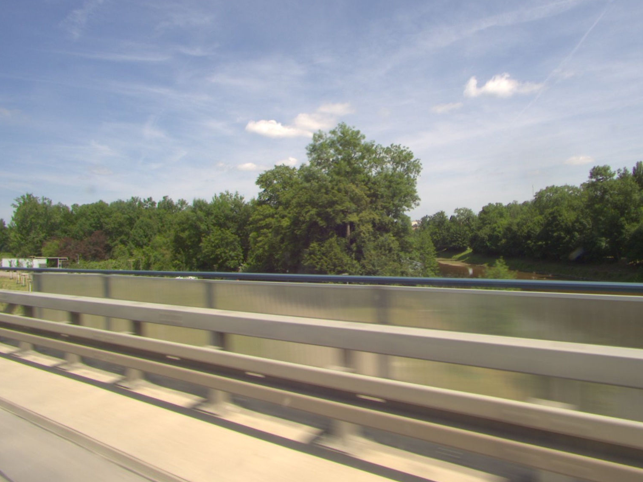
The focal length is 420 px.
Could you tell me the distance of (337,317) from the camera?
13.3 ft

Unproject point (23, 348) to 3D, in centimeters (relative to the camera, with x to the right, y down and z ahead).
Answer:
(-409, 143, 597)

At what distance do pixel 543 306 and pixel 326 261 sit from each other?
40458 mm

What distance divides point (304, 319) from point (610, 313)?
106 inches

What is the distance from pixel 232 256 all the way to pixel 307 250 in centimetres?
3141

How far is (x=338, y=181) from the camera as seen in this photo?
4777cm

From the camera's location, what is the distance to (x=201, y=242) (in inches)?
3165

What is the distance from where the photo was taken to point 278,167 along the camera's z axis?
58.6 meters

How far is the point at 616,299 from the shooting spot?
8.88 feet

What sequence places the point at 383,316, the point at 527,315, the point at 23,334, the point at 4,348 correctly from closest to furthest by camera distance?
the point at 527,315, the point at 383,316, the point at 23,334, the point at 4,348

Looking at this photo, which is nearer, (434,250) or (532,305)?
(532,305)

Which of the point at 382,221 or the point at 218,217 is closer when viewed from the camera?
the point at 382,221

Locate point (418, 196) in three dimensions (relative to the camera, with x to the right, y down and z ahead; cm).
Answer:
(1537, -684, 6548)

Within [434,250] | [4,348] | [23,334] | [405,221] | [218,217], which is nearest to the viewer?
[23,334]

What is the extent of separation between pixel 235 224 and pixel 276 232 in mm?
22688

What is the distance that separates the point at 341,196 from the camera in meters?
44.4

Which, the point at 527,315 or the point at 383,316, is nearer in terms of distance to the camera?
the point at 527,315

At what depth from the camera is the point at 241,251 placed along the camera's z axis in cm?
7047

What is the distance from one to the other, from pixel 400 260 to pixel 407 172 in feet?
92.2

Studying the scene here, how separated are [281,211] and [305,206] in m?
5.25

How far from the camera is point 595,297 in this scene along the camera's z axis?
279cm

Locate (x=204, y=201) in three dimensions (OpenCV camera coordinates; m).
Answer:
(-20.03, -6.56, 73.30)

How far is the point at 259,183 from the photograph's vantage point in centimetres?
6121
